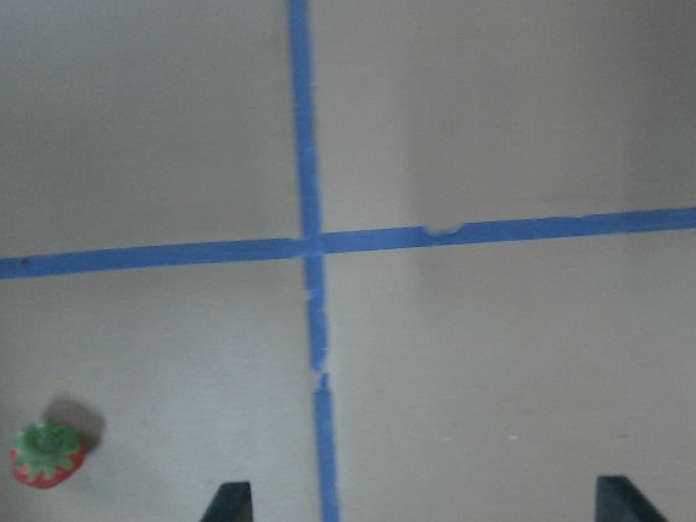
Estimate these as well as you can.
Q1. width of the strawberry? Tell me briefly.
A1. I'd say 3.1cm.

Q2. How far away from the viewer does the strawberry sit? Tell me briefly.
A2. The depth is 26.3cm.

